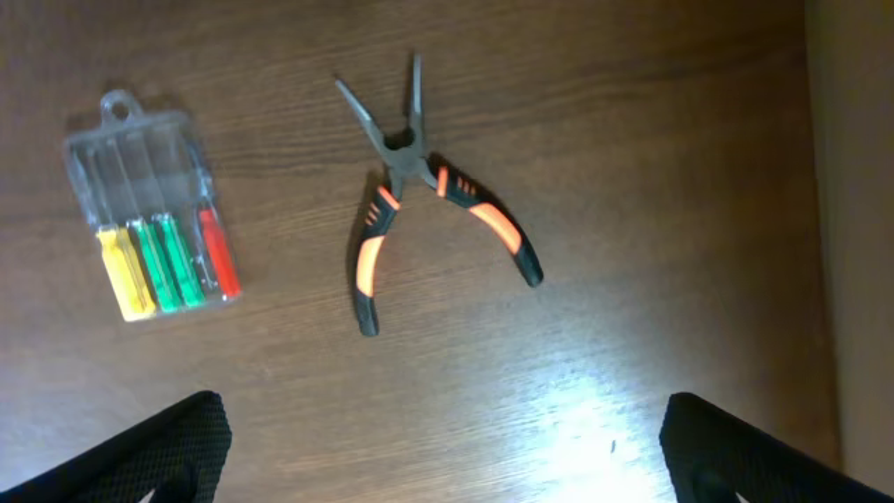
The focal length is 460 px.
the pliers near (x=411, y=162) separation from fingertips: 0.190 m
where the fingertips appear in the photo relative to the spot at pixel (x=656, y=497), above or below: above
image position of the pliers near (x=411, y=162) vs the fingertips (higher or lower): higher
